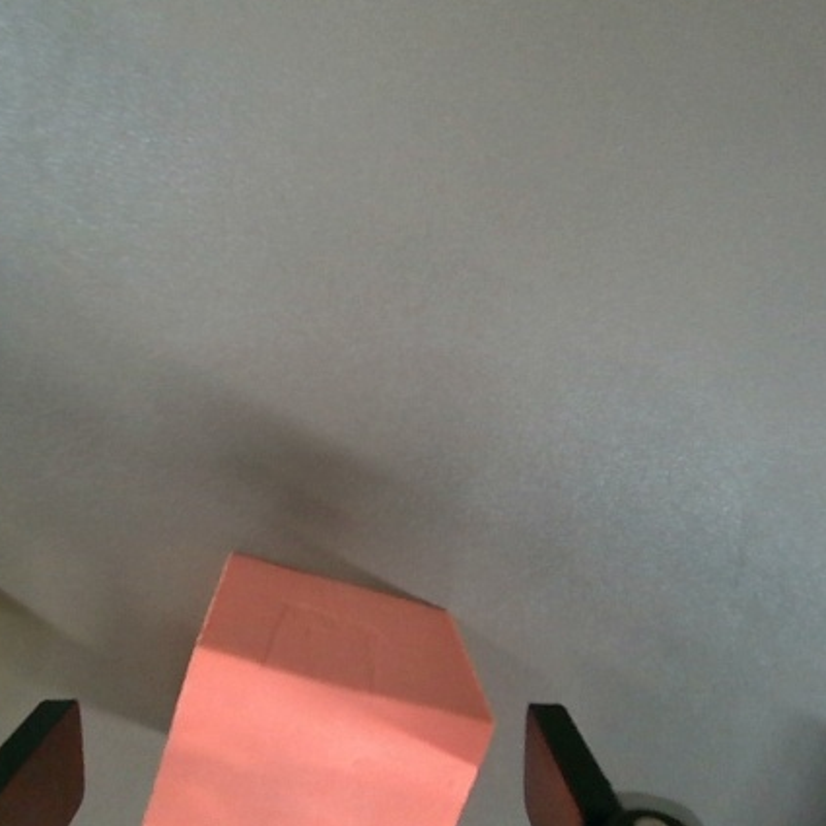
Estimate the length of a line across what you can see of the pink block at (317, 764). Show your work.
Physical size: about 6.0 cm
Edges: (174, 723), (461, 806)
Size in pixels = sqrt((461 - 174)^2 + (806 - 723)^2) = 299 px
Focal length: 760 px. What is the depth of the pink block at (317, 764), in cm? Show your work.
Depth = focal length * physical size / size in pixels = 760 * 6.0 / 299 = 15.3 cm
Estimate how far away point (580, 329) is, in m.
0.194
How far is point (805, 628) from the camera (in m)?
0.214
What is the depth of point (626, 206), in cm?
18.8
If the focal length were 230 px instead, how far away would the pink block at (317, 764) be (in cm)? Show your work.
Depth = focal length * physical size / size in pixels = 230 * 6.0 / 299 = 4.6 cm
